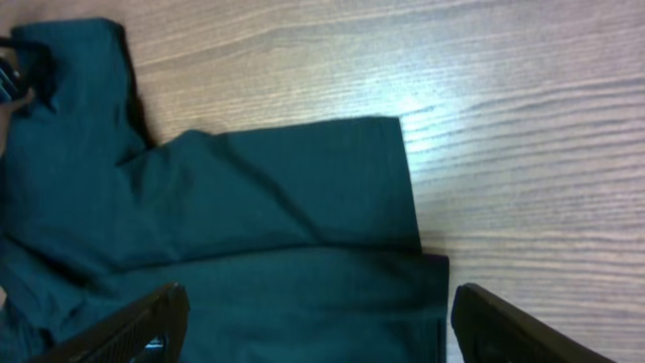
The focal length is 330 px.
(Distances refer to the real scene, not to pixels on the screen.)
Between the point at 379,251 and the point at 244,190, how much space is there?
14.9 centimetres

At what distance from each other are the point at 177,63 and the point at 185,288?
253mm

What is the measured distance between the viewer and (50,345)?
1.380ft

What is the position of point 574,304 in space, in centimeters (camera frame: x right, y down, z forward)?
(21.8, 10.6, 27.7)

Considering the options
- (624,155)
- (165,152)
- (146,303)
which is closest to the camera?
(146,303)

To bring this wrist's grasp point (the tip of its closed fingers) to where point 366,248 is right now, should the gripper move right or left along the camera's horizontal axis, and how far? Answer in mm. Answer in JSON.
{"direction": "right", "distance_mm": 45}

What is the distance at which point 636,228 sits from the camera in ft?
0.867

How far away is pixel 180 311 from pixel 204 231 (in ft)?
0.901

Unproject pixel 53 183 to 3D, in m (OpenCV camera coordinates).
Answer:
(-0.326, 0.004, 0.397)

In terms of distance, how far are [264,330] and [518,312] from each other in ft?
1.003

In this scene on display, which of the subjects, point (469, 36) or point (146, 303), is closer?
point (146, 303)

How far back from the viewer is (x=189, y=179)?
1.155 ft

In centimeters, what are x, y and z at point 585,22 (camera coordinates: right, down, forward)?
(22.1, -13.1, 27.0)

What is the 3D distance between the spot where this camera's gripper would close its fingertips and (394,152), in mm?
236

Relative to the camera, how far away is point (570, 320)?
0.278 meters

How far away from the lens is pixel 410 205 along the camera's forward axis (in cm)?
30.9

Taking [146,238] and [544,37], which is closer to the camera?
[544,37]

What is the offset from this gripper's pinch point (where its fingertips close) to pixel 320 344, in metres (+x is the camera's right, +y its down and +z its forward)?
(0.002, 0.129, 0.231)

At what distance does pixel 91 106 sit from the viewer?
37.8 centimetres

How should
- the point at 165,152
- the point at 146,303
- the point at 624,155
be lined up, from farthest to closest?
the point at 165,152 > the point at 624,155 > the point at 146,303

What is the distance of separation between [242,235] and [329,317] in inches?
4.74

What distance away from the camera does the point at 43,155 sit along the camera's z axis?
395 mm

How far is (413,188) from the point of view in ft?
1.013

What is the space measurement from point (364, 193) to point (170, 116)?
0.239 metres

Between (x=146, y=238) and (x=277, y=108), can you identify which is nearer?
(x=277, y=108)

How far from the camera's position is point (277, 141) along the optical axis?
342 millimetres

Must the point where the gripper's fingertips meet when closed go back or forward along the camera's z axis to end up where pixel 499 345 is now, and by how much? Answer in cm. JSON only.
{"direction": "back", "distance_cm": 2.2}
